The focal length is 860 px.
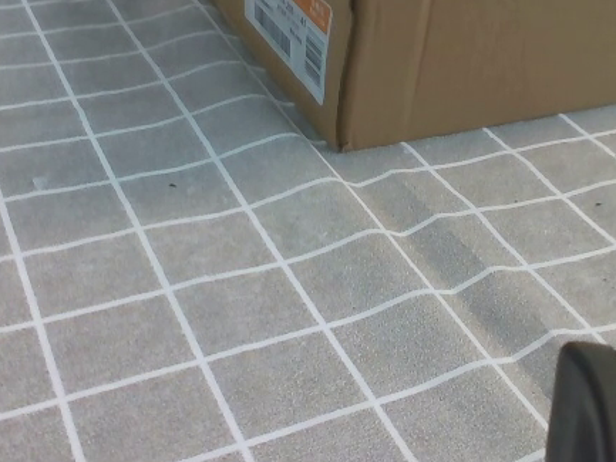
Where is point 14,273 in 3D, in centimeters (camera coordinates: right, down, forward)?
(-11.2, 1.6, 33.0)

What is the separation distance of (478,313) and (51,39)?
295mm

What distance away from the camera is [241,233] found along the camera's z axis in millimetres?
360

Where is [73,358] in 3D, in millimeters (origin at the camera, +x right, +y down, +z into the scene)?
(-81, 44, 299)

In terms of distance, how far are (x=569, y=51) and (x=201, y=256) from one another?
0.218m

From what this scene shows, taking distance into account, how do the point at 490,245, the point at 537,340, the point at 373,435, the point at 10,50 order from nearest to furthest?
the point at 373,435, the point at 537,340, the point at 490,245, the point at 10,50

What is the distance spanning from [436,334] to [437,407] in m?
0.035

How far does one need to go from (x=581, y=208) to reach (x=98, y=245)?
0.213 m

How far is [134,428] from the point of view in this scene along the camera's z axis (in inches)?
10.90

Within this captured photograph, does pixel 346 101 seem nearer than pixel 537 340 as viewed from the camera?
No

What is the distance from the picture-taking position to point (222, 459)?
27.0 cm

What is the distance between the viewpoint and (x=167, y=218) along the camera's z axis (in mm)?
364

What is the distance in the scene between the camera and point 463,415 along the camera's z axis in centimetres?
29.1

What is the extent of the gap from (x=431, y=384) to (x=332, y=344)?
3.8 centimetres

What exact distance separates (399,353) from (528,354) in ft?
0.155

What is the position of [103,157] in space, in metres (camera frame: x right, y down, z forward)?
(-0.094, -0.034, 0.397)

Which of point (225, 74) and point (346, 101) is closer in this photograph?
point (346, 101)

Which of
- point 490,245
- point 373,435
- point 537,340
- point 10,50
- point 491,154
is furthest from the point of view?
point 10,50

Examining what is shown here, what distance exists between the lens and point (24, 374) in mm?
291

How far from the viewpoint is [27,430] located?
0.274m

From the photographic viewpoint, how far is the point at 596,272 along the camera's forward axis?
35.7cm

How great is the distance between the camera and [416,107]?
415 mm

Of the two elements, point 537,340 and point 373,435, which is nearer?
point 373,435
